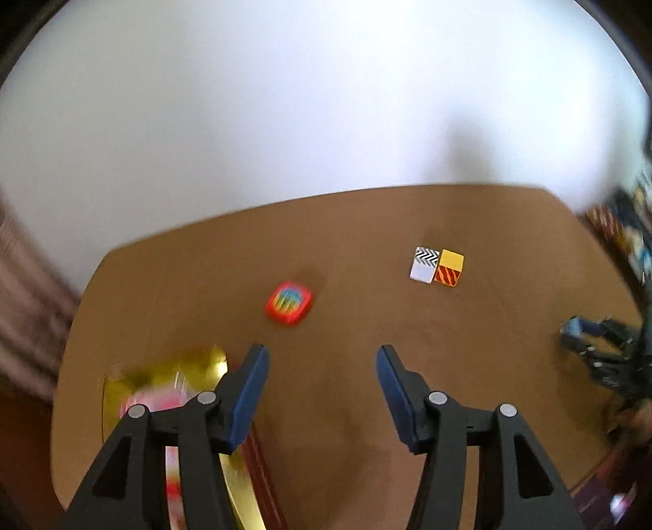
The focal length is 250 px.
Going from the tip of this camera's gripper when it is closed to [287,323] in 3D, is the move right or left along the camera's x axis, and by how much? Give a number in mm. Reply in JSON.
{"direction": "left", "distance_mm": 39}

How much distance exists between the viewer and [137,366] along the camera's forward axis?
0.27 meters

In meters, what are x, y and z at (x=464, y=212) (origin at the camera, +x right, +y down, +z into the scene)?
(0.262, -0.124, 0.390)

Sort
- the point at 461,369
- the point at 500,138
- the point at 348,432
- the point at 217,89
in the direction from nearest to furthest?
the point at 348,432
the point at 461,369
the point at 217,89
the point at 500,138

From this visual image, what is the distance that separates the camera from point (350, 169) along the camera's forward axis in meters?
0.41

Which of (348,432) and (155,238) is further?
(155,238)

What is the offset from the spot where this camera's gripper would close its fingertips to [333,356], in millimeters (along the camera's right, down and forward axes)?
(13, 48, 131)

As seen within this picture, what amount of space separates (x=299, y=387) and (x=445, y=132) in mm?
469

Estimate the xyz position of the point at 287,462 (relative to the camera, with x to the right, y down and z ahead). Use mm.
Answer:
(-33, 178, 194)

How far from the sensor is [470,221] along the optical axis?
375mm

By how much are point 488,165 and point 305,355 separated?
52.1 cm

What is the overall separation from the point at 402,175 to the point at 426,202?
69 mm

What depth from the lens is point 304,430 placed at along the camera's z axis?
21.5 cm

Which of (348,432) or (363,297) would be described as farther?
(363,297)

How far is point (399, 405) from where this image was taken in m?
0.08

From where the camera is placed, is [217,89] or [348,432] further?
[217,89]

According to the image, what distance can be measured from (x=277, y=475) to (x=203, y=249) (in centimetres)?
35.9

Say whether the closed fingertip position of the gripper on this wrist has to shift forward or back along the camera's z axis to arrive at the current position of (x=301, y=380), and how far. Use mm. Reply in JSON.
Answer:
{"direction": "forward", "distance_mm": 117}

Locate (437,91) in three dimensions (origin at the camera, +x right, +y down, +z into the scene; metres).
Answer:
(0.192, -0.314, 0.292)

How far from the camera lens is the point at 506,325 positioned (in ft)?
0.83

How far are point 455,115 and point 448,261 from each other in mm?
286

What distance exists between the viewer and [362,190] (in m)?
0.45

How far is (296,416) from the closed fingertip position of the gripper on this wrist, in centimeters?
14.1

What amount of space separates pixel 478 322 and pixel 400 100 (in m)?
0.35

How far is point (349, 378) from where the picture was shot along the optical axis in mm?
244

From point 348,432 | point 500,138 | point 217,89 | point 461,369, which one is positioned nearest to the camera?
point 348,432

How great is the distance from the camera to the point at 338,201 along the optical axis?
0.43 m
